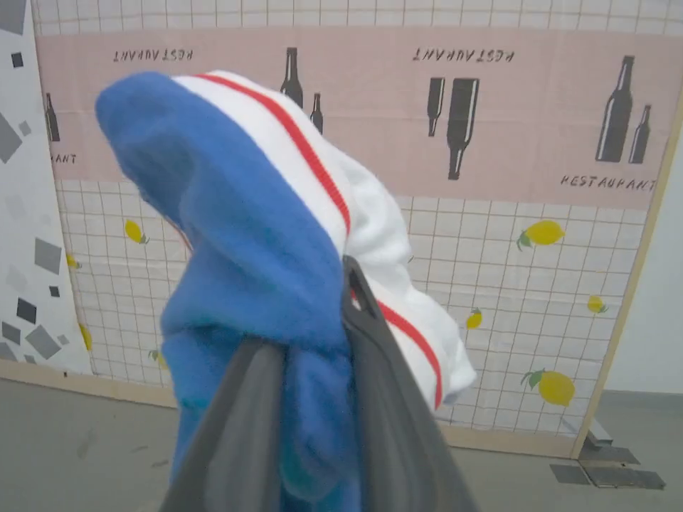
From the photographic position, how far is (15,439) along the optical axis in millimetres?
729

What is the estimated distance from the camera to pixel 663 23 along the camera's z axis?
21.82 inches

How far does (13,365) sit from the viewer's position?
0.858m

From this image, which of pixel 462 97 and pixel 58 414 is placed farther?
pixel 58 414

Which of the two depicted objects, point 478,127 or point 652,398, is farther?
point 652,398

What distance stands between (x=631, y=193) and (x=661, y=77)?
18.8cm

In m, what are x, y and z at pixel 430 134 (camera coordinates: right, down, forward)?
(0.152, -0.213, 0.623)

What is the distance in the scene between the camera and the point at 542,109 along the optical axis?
60.3 centimetres

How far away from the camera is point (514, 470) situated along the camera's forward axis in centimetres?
79.0

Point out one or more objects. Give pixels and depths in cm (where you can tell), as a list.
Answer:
- jersey [247, 235]
- wall panel [560, 284]: 69.6 cm

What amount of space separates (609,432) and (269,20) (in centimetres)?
117.2

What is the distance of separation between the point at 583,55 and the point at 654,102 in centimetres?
14.2

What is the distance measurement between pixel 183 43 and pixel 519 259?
72.8 centimetres

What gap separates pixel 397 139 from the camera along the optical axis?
2.059 feet

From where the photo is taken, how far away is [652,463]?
0.820 m

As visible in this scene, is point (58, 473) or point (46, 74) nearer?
point (46, 74)

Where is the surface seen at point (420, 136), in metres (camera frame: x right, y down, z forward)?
(0.135, -0.211, 0.625)

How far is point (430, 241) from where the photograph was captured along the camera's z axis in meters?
0.684
